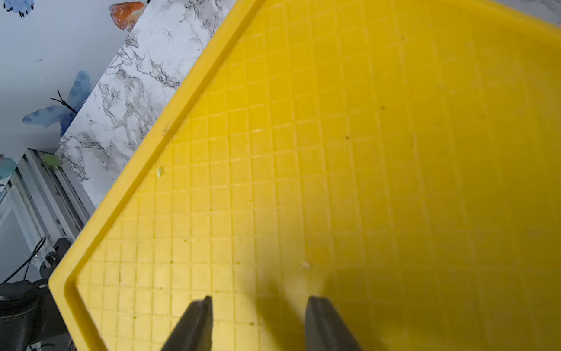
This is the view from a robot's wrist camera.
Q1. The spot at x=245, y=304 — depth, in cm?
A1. 11 centimeters

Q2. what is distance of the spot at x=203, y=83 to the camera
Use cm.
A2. 13 centimeters

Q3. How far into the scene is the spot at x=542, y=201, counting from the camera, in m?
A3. 0.09 meters

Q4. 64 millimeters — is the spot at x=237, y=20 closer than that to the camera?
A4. no

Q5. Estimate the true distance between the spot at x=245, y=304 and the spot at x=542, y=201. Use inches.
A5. 4 inches

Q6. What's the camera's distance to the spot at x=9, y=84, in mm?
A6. 435 millimeters

